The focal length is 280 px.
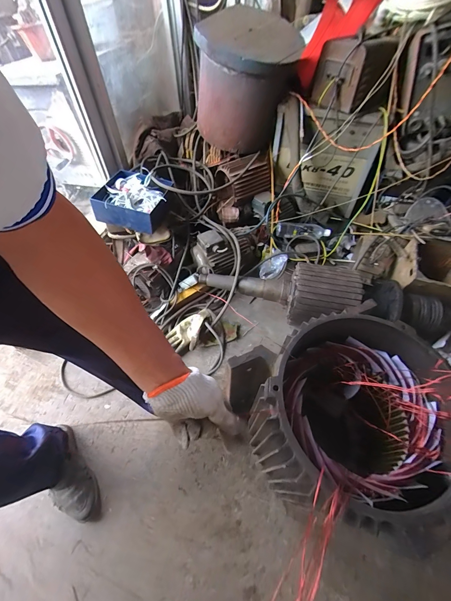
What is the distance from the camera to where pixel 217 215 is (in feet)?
4.132

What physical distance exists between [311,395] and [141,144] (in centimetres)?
130.3

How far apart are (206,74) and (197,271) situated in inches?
29.47

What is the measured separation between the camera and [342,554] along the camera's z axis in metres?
0.712

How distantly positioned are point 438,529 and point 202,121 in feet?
4.724

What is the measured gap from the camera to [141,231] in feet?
3.450

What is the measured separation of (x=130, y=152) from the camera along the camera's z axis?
1.256 m

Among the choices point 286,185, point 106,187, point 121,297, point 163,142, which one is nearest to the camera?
point 121,297

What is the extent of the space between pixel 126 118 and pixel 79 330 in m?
1.350

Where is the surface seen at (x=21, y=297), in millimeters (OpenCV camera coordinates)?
(-326, -4, 441)

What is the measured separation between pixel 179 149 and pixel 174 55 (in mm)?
564

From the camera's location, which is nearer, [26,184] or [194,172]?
[26,184]

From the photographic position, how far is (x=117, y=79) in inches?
45.21

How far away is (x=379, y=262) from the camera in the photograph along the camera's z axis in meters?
1.068

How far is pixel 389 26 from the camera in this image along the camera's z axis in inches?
33.38

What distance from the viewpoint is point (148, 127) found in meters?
1.350

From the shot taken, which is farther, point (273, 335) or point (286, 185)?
point (286, 185)

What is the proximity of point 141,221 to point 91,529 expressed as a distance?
93.6cm

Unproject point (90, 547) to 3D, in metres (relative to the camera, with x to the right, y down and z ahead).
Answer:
(-0.349, 0.637, 0.712)

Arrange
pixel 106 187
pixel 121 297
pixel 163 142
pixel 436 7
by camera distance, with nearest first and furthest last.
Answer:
pixel 121 297
pixel 436 7
pixel 106 187
pixel 163 142

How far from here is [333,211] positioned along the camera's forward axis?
1.222m

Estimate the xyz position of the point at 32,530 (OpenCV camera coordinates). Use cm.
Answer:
(-50.9, 60.7, 72.8)
